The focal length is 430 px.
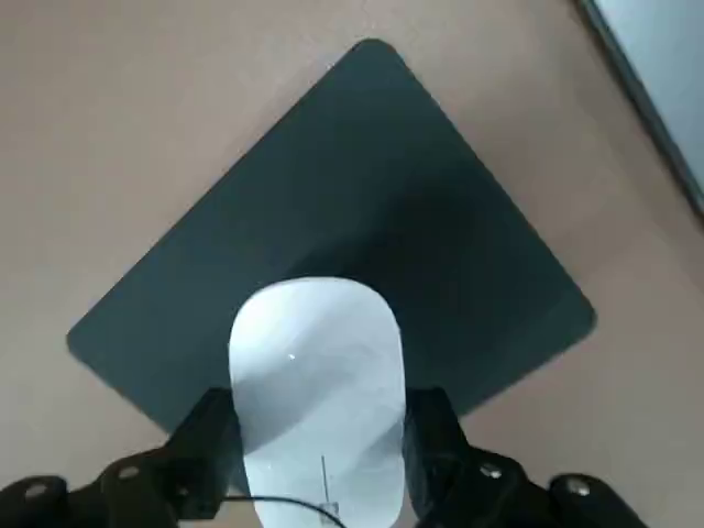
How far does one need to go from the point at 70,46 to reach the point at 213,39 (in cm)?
5.7

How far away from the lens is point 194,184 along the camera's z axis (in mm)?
182

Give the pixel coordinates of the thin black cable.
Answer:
(287,501)

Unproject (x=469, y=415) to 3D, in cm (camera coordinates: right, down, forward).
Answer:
(5.8, 7.5, 21.7)

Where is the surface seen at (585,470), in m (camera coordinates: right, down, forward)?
(0.124, 0.109, 0.227)

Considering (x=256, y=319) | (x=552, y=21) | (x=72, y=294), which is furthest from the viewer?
(x=72, y=294)

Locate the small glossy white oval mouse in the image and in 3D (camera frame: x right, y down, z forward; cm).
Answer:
(320, 364), at (-1.0, 2.9, 12.8)

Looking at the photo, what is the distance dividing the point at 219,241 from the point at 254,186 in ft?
0.10

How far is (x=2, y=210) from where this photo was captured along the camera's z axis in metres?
0.19

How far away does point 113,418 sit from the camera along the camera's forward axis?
0.23 m

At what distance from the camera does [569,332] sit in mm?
199

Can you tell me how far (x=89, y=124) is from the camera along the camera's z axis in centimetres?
17.5

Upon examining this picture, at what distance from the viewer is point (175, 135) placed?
0.18m

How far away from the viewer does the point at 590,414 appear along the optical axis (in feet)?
0.70

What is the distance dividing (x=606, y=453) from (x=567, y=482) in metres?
0.17

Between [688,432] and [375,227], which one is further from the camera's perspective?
[688,432]

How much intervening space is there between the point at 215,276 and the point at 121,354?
0.07 meters

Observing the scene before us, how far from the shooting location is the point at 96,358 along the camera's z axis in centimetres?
21.2
